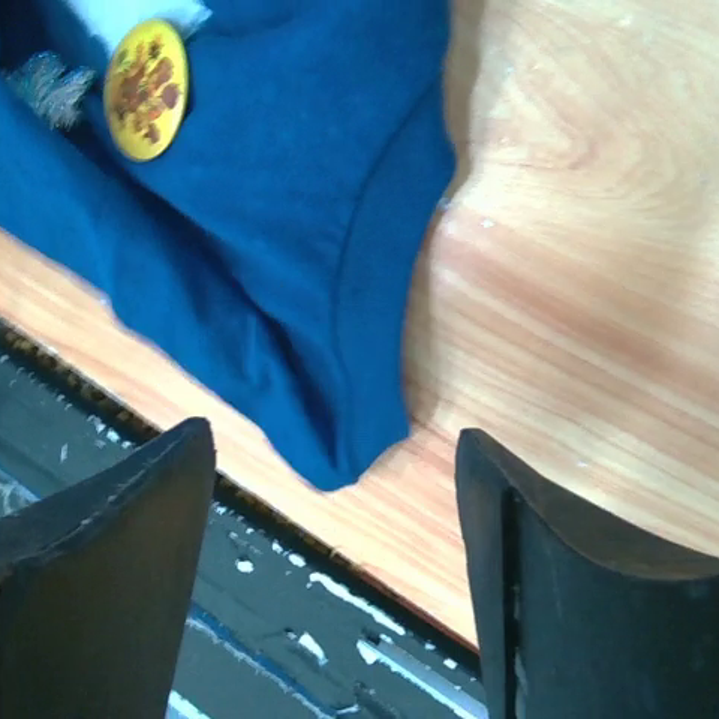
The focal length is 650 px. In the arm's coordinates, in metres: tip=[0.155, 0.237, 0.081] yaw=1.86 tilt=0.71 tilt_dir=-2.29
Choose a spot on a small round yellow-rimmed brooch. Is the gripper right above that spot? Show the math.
Small round yellow-rimmed brooch: pixel (146, 81)
Spot straight below the gripper: (429, 355)
Offset right in the image ≈ -0.089 m
Offset up in the image ≈ 0.087 m
Image right, in the arm's axes = (cos(yaw), sin(yaw)) = (cos(1.86), sin(1.86)) = (-0.285, 0.958)
Image up, in the arm's axes = (-sin(yaw), cos(yaw)) = (-0.958, -0.285)
Move = offset right × image right + offset up × image up = -0.089 × (-0.285, 0.958) + 0.087 × (-0.958, -0.285) = (-0.058, -0.110) m
Goal = tip + move = (0.155, 0.237) + (-0.058, -0.110) = (0.097, 0.127) m
Length of the move = √((-0.058)² + (-0.110)²) = 0.124 m
Lined up (within 0.02 m)? 0.124 ≥ 0.02, so no
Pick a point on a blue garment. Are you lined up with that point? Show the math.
Blue garment: pixel (243, 240)
Spot straight below the gripper: (429, 355)
Offset right in the image ≈ -0.058 m
Offset up in the image ≈ 0.037 m
Image right, in the arm's axes = (cos(yaw), sin(yaw)) = (cos(1.86), sin(1.86)) = (-0.285, 0.958)
Image up, in the arm's axes = (-sin(yaw), cos(yaw)) = (-0.958, -0.285)
Move = offset right × image right + offset up × image up = -0.058 × (-0.285, 0.958) + 0.037 × (-0.958, -0.285) = (-0.019, -0.066) m
Goal = tip + move = (0.155, 0.237) + (-0.019, -0.066) = (0.136, 0.171) m
Length of the move = √((-0.019)² + (-0.066)²) = 0.069 m
Lined up (within 0.02 m)? 0.069 ≥ 0.02, so no
